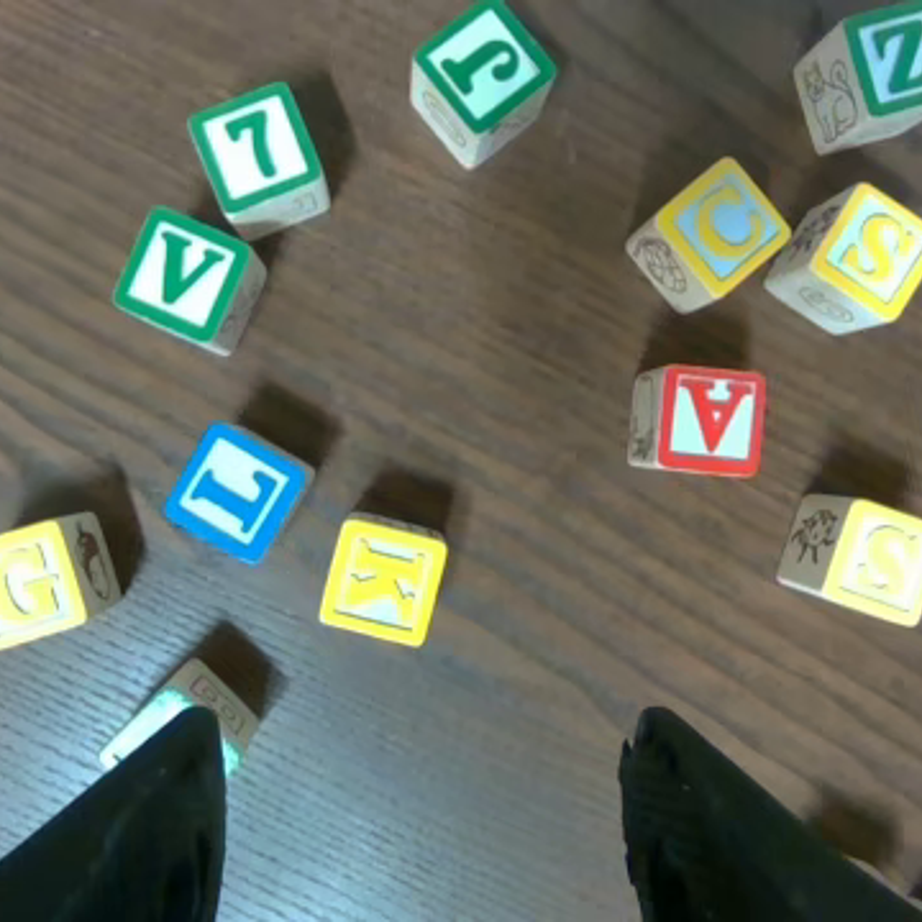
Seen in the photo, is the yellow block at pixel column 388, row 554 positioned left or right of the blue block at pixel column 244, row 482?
Right

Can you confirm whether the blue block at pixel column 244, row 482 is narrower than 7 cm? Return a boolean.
True

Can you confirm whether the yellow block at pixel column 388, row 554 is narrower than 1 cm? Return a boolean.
False

